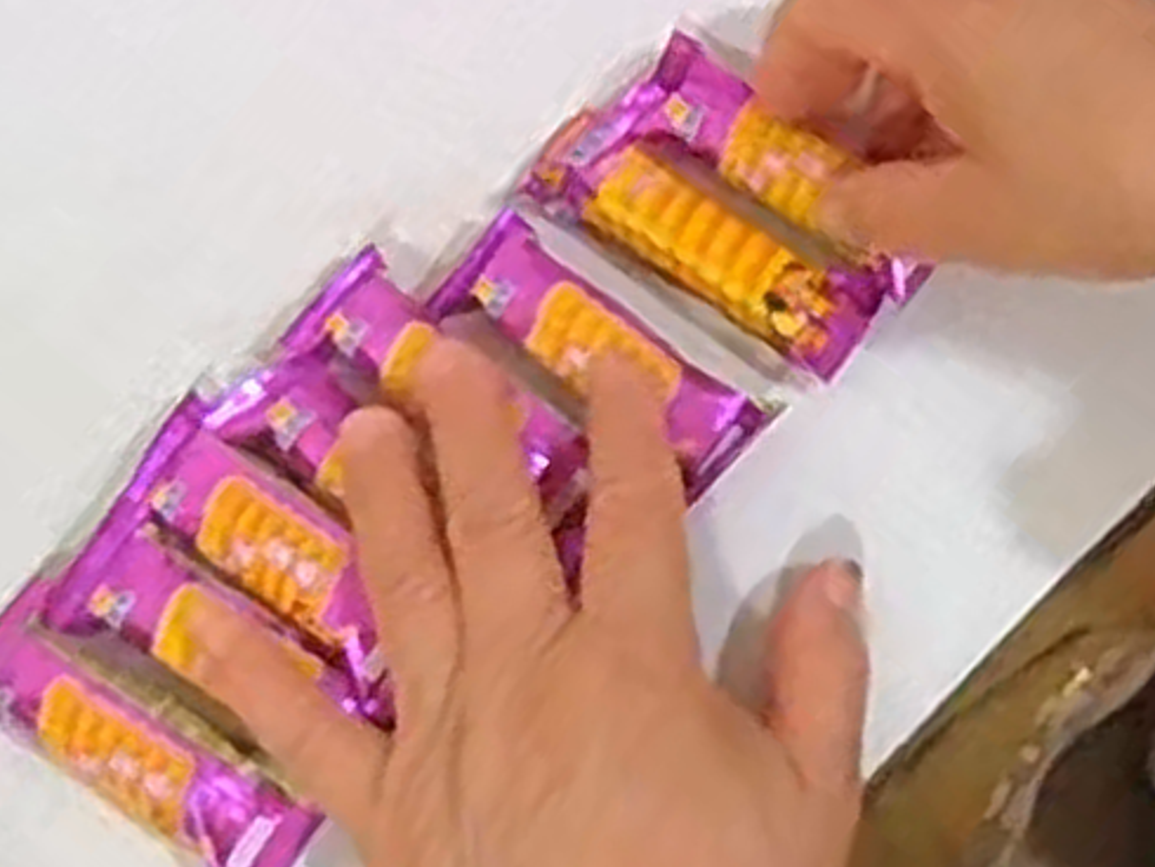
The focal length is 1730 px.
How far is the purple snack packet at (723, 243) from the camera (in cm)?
41.9
